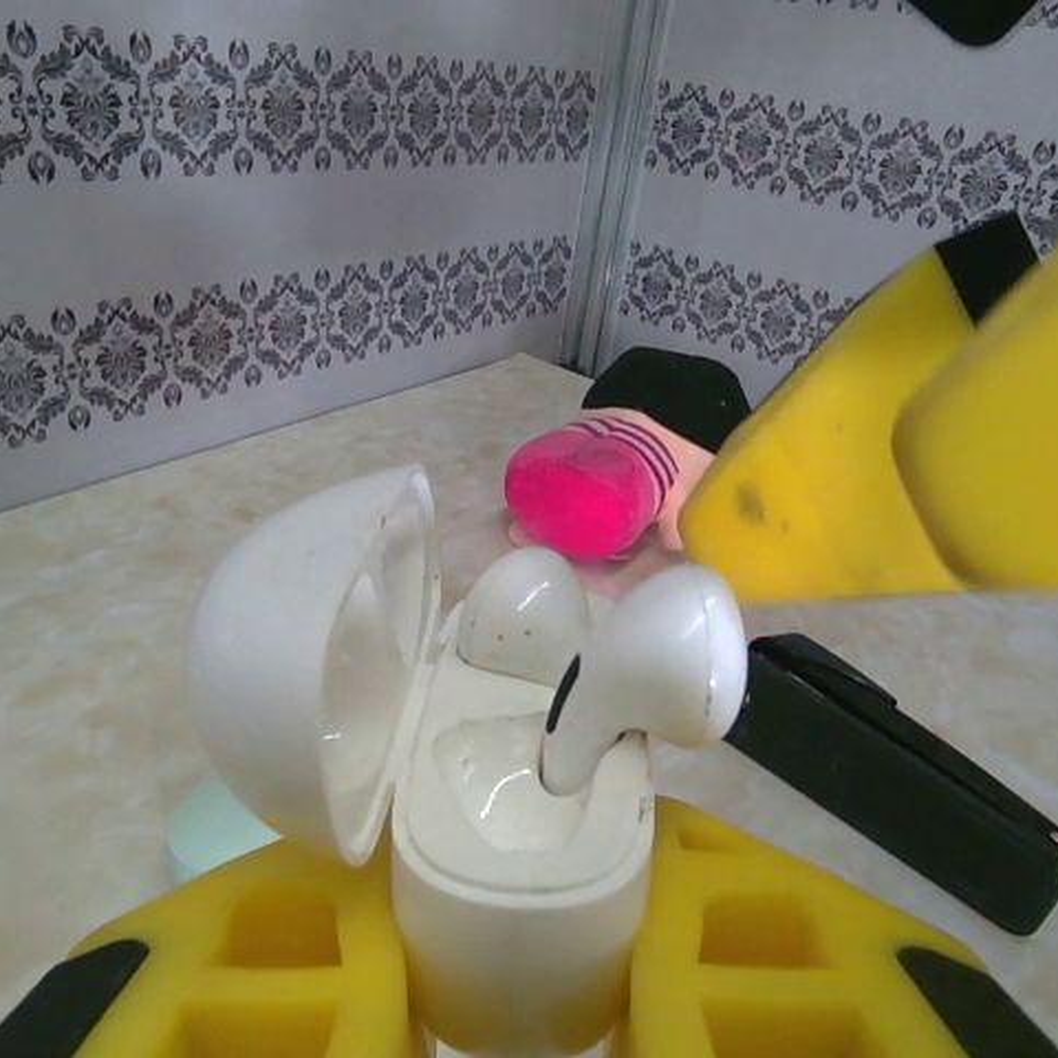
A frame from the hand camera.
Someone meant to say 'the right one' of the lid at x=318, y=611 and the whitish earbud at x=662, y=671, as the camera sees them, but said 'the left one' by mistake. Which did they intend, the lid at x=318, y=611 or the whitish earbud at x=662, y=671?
The whitish earbud
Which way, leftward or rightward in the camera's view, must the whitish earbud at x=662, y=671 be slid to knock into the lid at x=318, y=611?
Leftward
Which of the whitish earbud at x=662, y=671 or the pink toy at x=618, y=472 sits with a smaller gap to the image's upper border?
The pink toy
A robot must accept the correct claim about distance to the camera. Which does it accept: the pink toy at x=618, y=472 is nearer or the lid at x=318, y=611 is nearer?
The lid is nearer
